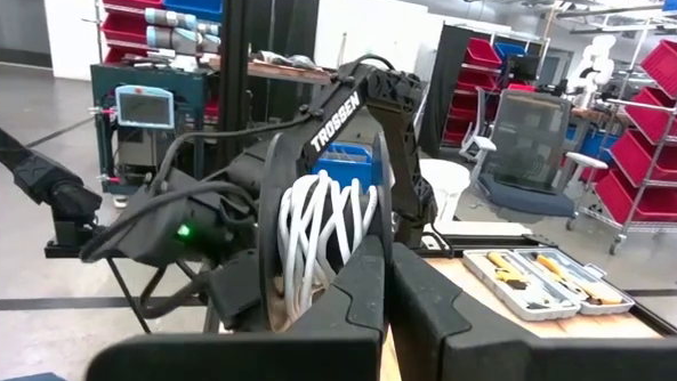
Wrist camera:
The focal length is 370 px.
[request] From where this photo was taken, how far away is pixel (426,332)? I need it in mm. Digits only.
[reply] 64
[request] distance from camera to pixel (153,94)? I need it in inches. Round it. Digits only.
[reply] 83
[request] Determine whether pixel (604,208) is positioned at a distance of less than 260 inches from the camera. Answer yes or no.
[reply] Yes.
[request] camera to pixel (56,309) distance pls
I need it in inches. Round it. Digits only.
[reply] 60
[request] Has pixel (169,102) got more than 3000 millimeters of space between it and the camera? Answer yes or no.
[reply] No.
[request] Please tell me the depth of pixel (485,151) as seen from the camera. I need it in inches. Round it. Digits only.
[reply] 87
